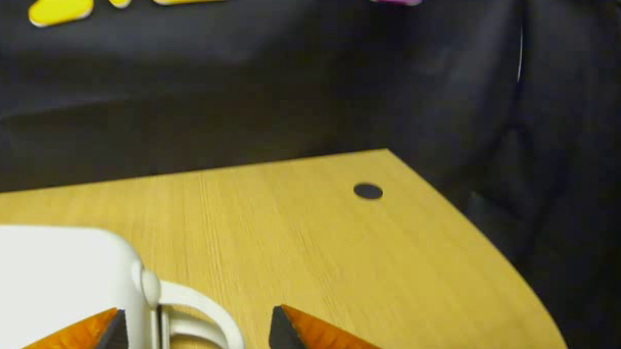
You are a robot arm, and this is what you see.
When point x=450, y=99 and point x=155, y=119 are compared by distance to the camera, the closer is point x=155, y=119.
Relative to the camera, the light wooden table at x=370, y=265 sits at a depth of 42.3 cm.
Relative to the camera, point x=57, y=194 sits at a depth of 44.3 cm.
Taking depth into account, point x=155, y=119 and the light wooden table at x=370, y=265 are 41.6 cm apart.
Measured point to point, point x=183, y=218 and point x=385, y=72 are 47.0 cm apart.
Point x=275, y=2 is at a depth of 44.0 cm.
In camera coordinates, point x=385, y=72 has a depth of 58.8 cm.
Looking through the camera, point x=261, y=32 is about 46.1 cm away.
